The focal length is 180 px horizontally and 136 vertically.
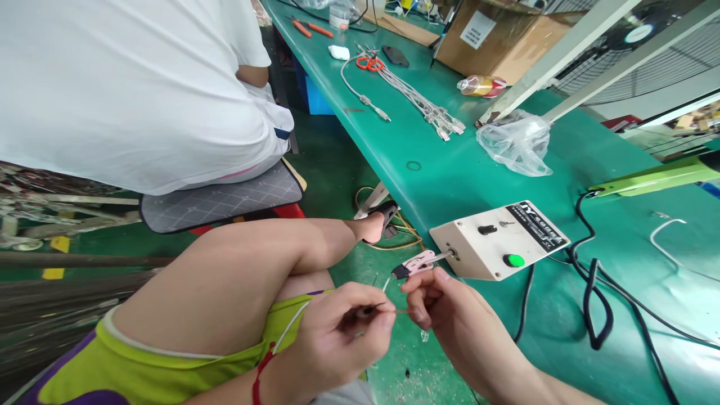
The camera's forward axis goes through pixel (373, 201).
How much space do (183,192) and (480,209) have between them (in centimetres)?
71.1

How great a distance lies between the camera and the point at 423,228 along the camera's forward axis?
0.904 feet

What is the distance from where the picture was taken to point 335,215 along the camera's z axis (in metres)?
1.119

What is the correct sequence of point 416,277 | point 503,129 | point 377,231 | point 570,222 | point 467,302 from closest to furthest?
point 467,302, point 416,277, point 570,222, point 503,129, point 377,231

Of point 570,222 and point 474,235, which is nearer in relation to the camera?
point 474,235

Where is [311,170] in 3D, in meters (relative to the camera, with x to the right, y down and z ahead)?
(-0.455, -0.297, 1.286)

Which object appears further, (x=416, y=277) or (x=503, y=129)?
(x=503, y=129)

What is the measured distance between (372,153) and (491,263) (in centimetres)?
28.1

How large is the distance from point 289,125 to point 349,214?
2.398ft

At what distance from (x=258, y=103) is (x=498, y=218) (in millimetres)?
597

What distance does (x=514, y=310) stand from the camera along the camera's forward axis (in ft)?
0.756

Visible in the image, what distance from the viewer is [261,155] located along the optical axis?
1.405 feet

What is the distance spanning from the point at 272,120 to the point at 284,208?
453mm

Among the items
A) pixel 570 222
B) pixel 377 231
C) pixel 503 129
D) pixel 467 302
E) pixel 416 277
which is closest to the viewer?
pixel 467 302

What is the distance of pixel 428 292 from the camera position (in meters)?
0.206

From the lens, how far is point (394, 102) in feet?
1.484

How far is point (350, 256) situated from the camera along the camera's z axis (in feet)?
3.137

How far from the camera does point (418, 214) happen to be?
11.22 inches

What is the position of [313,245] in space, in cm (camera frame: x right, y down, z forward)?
(-10.9, 10.8, 32.2)

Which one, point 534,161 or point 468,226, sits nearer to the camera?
point 468,226

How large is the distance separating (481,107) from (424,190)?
605 millimetres

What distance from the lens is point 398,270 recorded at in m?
0.194

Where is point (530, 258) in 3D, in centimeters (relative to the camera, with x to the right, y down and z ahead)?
(18.9, 9.1, 21.1)
